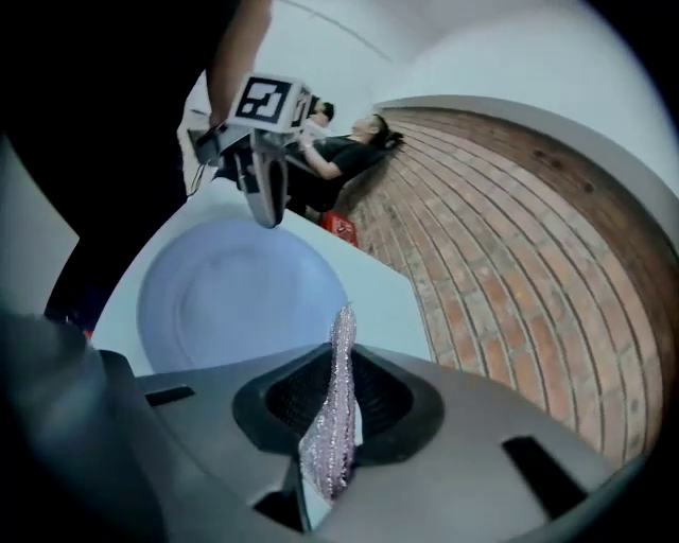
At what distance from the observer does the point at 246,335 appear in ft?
0.510

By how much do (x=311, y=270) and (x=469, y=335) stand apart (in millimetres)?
403

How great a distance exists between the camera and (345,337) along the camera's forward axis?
110 mm

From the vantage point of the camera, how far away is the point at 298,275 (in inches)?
9.59

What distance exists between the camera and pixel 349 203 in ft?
3.987

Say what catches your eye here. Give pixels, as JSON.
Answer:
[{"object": "thin glittery silver-lilac scrubber", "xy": [334, 424]}]

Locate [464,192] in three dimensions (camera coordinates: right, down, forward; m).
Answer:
(0.432, -0.265, 0.454)

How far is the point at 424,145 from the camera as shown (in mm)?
704

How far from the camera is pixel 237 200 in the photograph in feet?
0.812

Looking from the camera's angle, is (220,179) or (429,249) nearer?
(220,179)

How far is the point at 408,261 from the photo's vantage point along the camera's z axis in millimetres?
564

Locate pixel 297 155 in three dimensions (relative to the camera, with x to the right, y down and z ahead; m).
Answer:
(-0.275, -0.712, 0.877)

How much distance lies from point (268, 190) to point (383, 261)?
0.565 metres

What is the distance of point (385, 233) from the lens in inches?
28.67

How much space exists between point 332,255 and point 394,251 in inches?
15.39

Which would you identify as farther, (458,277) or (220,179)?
(458,277)

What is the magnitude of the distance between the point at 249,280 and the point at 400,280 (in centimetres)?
41.7

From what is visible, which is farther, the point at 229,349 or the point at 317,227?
the point at 317,227
